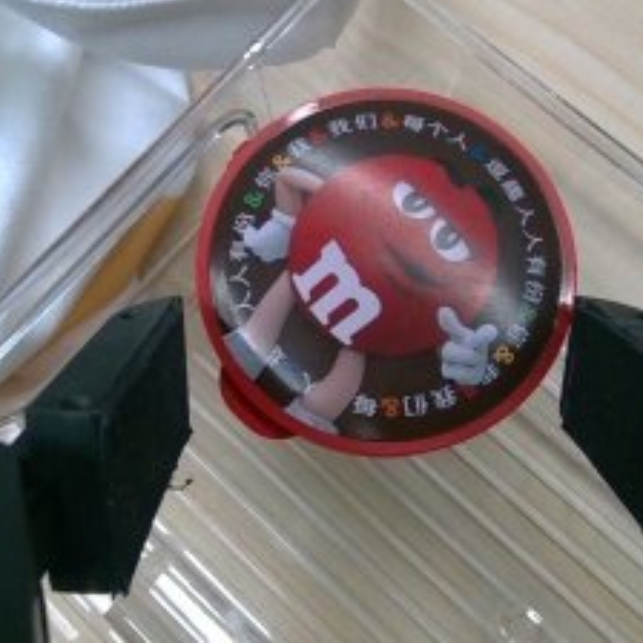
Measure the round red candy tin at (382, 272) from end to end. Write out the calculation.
Physical size ≈ 5.1 cm
Opposite edges: (199, 272), (572, 272)
Size in the image = 572 - 199 = 373 px
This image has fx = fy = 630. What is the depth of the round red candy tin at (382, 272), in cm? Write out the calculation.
Depth = focal length · physical size / size in the image = 630 · 5.1 / 373 = 8.6 cm
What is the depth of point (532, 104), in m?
0.197
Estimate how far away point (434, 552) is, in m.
0.169
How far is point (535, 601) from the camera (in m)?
0.165
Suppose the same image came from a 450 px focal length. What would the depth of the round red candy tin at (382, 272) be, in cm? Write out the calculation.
Depth = focal length · physical size / size in the image = 450 · 5.1 / 373 = 6.2 cm
